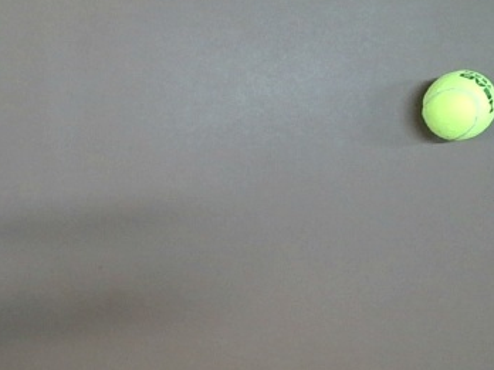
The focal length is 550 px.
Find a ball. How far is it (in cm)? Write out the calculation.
Position in the image: (459, 101)
Edge pixels: (459, 71), (459, 139)
Size in the image = 139 - 71 = 68 px
Physical size ≈ 6.4 cm
Depth = focal length × physical size / size in the image = 550 × 6.4 / 68 = 51.8 cm
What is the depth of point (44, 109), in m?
0.574
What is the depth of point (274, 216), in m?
0.594
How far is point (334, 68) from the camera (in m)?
0.564
